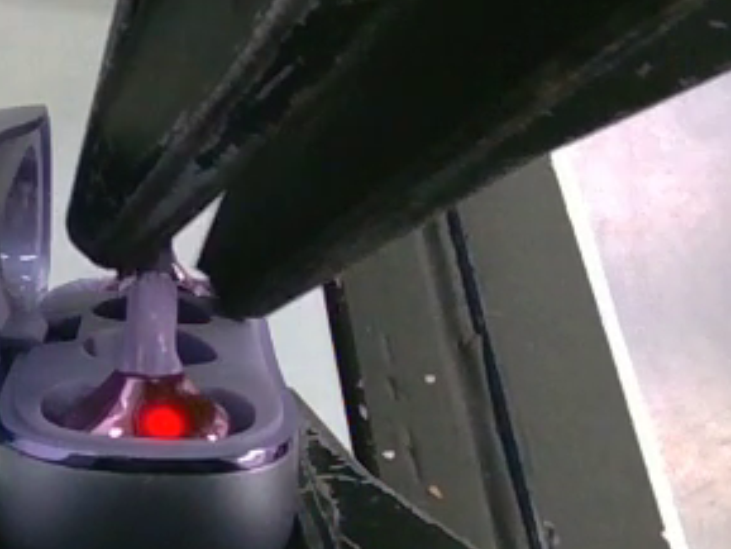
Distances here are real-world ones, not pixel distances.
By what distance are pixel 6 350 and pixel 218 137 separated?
0.028 m

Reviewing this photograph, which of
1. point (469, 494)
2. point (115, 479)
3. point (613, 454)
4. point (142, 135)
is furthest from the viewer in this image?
point (613, 454)

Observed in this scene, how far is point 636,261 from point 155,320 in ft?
1.415

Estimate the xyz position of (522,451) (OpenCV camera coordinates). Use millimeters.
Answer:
(57, 67, 428)

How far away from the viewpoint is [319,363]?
0.413 m

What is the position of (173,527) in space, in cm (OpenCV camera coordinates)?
(-1.6, 2.1, 8.7)

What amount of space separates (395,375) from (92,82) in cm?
16.7

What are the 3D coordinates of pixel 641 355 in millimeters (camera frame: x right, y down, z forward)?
(111, 34, 481)

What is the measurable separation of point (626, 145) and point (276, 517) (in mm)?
470

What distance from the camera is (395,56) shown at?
94 millimetres

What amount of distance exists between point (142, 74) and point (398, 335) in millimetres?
328

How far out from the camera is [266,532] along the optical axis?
9.3cm

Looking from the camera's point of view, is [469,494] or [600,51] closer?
[600,51]

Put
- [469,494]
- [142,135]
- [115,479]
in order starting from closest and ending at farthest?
[115,479] < [142,135] < [469,494]

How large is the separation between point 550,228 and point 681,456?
0.107 meters

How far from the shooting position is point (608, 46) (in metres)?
0.091

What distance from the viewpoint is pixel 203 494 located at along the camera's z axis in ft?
0.289

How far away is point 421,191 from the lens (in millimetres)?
106

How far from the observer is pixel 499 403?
43.5cm

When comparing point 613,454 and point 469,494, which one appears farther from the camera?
point 613,454

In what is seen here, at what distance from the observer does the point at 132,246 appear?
4.23 inches

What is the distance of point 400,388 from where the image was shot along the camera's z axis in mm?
420

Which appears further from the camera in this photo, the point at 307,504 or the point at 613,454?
the point at 613,454
